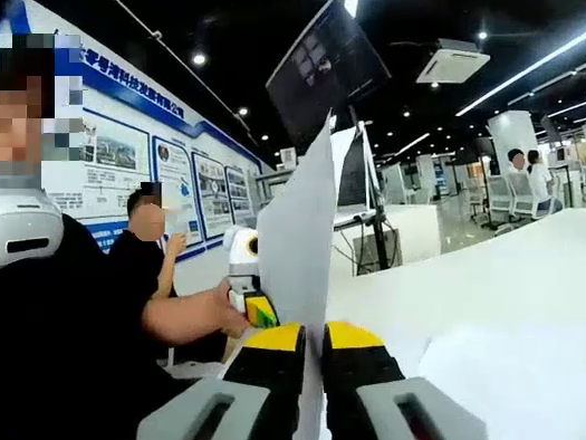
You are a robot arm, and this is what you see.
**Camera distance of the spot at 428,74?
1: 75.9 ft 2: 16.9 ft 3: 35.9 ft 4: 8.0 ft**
4

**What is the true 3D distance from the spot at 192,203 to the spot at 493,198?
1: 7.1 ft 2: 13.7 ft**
2

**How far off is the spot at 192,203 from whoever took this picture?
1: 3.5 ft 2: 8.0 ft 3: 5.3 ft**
2

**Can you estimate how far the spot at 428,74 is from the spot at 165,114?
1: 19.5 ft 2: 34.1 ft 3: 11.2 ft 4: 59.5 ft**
3

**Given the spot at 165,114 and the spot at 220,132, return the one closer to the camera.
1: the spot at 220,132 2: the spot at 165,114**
2

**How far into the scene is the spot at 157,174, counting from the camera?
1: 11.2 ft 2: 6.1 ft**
2

